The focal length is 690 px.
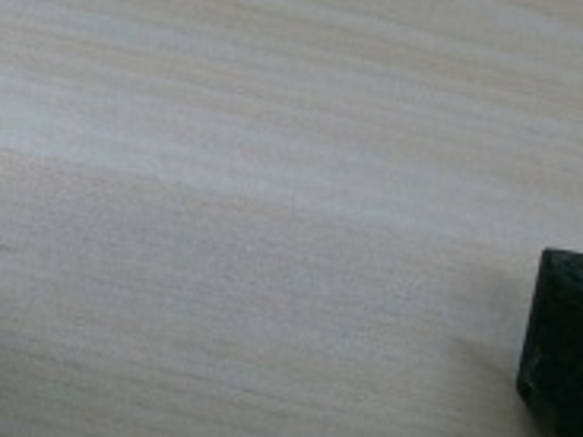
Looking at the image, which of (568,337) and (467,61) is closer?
(568,337)

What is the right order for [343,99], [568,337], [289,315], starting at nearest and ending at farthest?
[568,337] → [289,315] → [343,99]

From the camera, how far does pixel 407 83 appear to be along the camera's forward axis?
5.30 inches

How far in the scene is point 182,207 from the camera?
11.4cm

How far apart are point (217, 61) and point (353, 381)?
0.06 meters

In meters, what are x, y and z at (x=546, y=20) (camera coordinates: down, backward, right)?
(-0.039, -0.148, 0.048)

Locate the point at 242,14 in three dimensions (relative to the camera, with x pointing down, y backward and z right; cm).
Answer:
(-4.0, -13.6, -1.0)

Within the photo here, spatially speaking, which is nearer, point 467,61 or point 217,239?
point 217,239

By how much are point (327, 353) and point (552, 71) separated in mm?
73

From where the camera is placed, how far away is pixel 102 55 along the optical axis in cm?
12.6

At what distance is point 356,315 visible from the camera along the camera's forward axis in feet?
0.37

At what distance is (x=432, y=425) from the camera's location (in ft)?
0.35

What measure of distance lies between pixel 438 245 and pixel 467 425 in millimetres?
29

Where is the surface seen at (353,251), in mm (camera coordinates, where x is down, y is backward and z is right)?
(5, -117, 9)

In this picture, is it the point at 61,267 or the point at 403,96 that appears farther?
the point at 403,96

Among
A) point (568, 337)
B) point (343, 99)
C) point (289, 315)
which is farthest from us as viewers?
point (343, 99)

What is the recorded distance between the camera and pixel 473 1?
147mm

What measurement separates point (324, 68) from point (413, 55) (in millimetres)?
17

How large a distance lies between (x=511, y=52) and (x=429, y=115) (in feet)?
0.08

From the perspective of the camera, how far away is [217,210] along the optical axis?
0.12 meters

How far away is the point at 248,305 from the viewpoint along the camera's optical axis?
10.9 centimetres

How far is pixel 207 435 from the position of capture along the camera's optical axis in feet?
0.32
